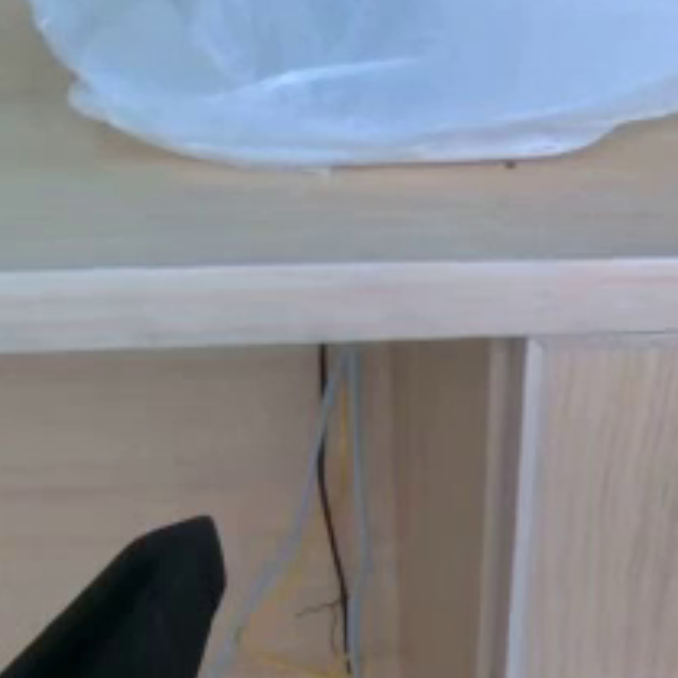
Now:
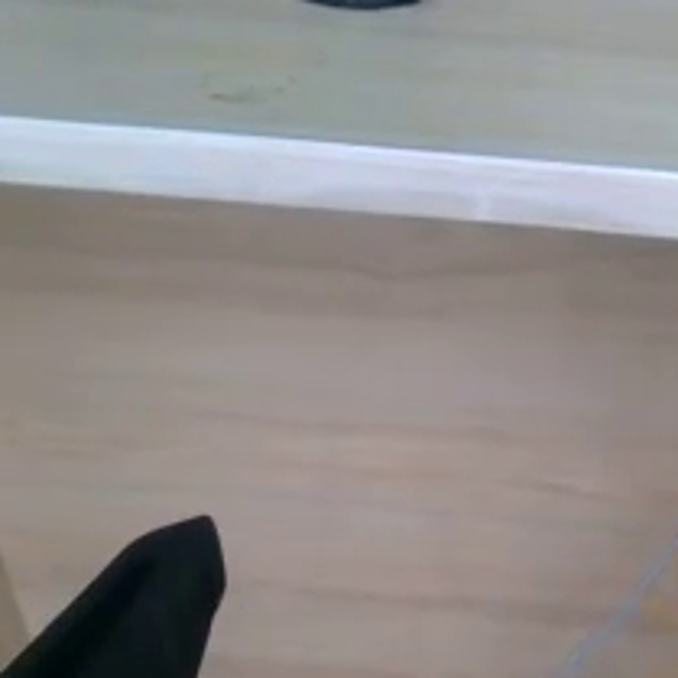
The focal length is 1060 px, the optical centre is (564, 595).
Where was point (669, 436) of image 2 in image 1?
[229, 471]
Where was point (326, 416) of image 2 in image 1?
out of view
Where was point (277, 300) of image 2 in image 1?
out of view
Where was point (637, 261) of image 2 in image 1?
hidden
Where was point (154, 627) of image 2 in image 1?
on the gripper
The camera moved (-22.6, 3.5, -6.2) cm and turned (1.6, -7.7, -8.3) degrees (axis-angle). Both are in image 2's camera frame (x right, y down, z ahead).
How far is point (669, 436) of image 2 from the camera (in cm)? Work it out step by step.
Same point in image 1: (229, 471)
Lens distortion: small
Without the rotation = (229, 471) rotated by (-1.6, 7.7, 8.3) degrees = (399, 469)
Parallax in x = 399 - 669 = -270 px
Pixels from centre = 399 - 564 = -165 px
Depth = (focal length * move right - pixels from centre * move ahead) / parallax = (1060 * (-22.6) - (-165) * (-6.2)) / (-270) = (-23956 - 1023) / (-270) = -24979 / (-270) = 92.5 cm
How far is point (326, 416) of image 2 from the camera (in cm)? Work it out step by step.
Same point in image 1: out of view, so can't triangulate
Depth: about 91.5 cm
